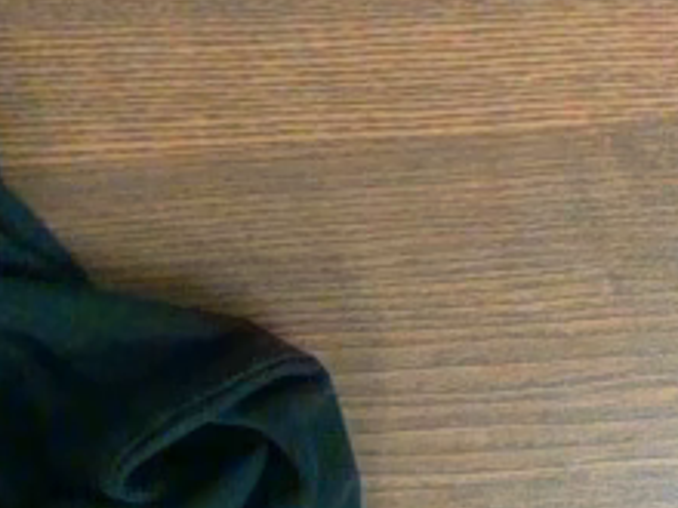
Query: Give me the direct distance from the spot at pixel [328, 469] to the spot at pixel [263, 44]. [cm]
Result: Around 12.5 cm.
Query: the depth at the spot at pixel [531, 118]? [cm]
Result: Around 30.1 cm.
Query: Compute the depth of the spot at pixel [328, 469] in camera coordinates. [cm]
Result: Around 26.8 cm.
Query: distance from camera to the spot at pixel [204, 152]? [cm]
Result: Around 29.6 cm.
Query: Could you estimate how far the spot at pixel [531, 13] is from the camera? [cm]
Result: Around 30.3 cm.
